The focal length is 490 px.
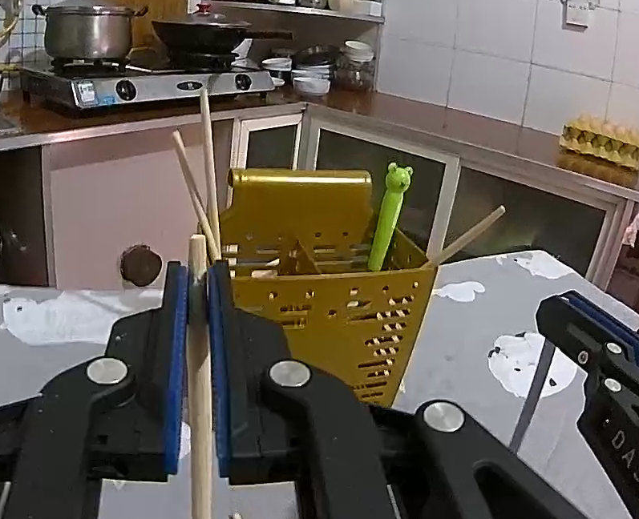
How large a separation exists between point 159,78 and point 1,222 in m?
0.592

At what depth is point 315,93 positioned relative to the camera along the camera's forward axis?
165.5 centimetres

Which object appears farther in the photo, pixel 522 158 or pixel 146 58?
pixel 146 58

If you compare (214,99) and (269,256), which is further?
(214,99)

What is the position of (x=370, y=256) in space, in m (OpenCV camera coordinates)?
(0.039, -0.001, 0.379)

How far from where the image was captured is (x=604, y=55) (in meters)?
1.460

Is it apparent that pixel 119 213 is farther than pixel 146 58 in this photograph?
No

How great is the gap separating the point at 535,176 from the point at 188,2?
1.379 metres

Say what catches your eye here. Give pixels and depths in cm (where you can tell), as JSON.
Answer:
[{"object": "gas stove", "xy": [149, 82], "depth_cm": 112.5}, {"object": "wooden chopstick", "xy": [201, 455]}, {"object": "lidded pot", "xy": [89, 26], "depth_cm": 103.5}, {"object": "dark wok", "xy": [209, 34], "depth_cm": 133.0}]

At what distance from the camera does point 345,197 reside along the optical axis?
1.183 feet

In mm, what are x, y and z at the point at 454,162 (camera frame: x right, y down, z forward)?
(388, -252, 1345)

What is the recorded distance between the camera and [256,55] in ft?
6.572

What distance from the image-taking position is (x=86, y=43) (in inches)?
41.47

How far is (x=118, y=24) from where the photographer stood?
108.7 centimetres

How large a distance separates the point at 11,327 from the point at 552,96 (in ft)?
5.939

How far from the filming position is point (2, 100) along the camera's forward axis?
42.81 inches

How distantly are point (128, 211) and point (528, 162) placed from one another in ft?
3.489

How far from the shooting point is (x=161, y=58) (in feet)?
4.745
